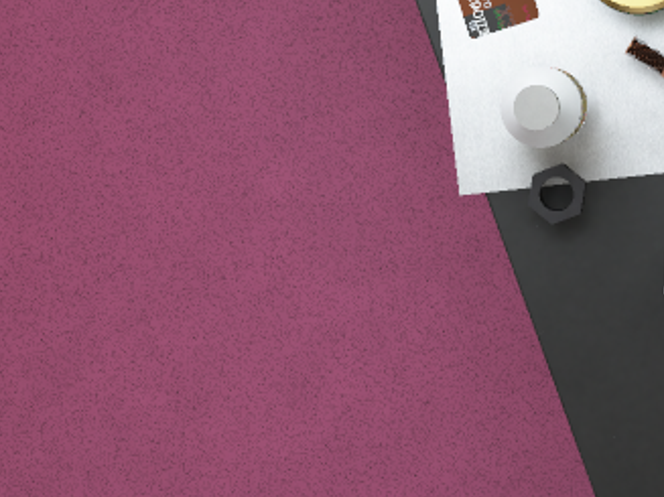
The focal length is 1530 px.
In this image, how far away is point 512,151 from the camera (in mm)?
1115

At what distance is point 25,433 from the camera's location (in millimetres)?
2024

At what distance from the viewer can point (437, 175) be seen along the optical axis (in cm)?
187.3

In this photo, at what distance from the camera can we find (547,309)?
112.3 cm

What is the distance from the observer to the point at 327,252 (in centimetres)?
191.4

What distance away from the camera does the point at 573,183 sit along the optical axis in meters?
1.087
